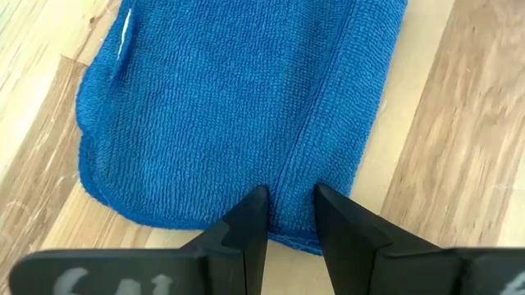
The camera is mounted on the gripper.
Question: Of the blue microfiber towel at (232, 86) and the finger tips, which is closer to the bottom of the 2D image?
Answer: the finger tips

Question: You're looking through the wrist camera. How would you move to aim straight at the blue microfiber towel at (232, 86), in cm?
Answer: 2.4 cm left, then 4.2 cm up

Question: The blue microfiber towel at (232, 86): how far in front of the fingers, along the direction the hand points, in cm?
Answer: about 1.9 cm

